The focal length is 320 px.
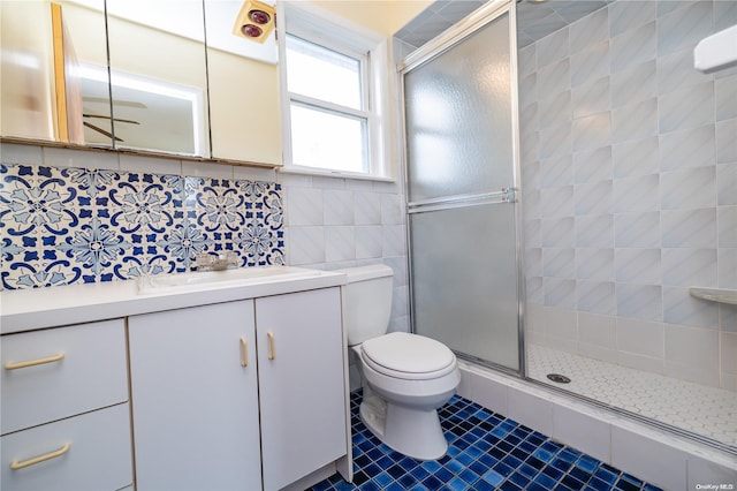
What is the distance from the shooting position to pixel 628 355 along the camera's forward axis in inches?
77.0

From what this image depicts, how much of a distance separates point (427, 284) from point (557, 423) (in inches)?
39.1

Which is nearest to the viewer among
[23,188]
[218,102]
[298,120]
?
[23,188]

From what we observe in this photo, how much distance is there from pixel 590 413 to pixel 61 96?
2.40m

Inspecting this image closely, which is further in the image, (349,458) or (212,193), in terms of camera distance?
(212,193)

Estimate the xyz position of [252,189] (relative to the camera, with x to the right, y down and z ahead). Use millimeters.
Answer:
(-575, -277, 1588)

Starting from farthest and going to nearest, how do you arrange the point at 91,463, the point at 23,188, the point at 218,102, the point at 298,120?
the point at 298,120
the point at 218,102
the point at 23,188
the point at 91,463

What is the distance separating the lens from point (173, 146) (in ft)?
4.42

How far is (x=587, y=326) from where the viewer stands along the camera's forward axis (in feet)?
6.99

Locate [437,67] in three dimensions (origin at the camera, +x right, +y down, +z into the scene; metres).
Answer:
(0.43, -1.10, 1.98)

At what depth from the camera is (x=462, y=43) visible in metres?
1.82

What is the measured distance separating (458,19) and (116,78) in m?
1.83

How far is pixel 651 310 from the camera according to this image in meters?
1.88

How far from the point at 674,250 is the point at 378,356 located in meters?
1.77

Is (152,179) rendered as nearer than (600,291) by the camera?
Yes

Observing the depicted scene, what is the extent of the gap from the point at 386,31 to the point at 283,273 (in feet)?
5.86

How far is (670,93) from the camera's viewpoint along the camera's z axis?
176 cm

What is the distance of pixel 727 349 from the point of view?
1633 mm

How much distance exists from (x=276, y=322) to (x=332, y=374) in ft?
1.03

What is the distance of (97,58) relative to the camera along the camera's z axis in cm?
120

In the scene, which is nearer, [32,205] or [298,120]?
[32,205]

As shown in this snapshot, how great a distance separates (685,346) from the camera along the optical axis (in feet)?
5.76

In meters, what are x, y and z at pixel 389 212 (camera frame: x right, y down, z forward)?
(0.14, -0.22, 2.14)
